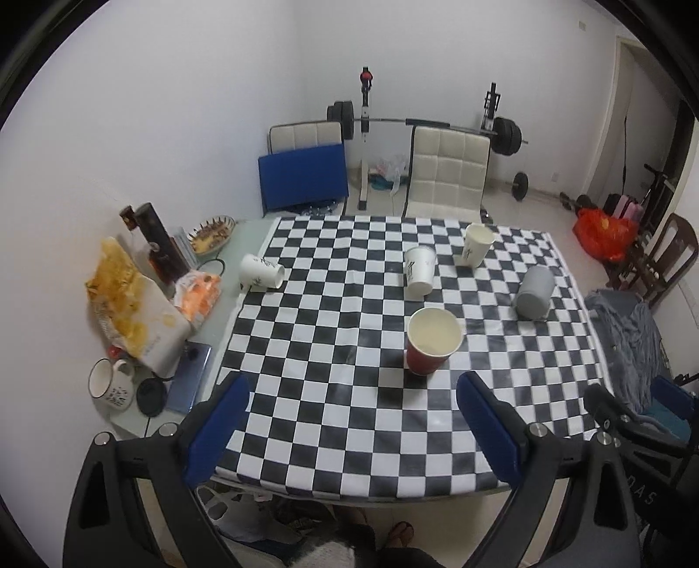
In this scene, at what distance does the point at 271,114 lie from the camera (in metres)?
1.222

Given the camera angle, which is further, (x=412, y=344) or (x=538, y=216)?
(x=538, y=216)

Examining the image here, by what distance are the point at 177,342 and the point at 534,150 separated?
3020 mm

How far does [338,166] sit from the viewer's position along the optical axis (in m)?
1.269

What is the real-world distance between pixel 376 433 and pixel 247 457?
0.227 metres

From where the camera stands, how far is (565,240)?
1820mm

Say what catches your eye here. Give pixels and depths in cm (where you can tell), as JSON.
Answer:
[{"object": "white mug", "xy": [109, 385]}, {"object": "red cup", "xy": [430, 341], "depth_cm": 40.3}, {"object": "yellow snack bag", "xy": [131, 306], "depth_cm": 41.5}, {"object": "phone", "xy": [190, 385], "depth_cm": 45.4}, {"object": "barbell rack", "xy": [365, 131], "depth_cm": 182.0}, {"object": "orange packet", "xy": [199, 294], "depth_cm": 54.5}]

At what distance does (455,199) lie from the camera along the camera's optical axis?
1.284 meters

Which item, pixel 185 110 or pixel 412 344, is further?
pixel 185 110

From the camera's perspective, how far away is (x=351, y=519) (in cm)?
74.9

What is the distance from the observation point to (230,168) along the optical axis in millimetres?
955

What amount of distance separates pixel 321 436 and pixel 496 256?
0.613 metres

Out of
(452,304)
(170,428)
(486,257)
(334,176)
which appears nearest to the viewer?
(170,428)

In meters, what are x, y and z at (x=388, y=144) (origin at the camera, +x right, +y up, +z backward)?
(0.325, 1.329, -2.081)

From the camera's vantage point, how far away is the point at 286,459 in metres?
0.377

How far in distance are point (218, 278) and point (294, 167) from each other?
89.7cm

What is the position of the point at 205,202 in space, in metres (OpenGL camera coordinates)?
(-0.523, 0.338, -0.828)

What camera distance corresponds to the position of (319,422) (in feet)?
1.377
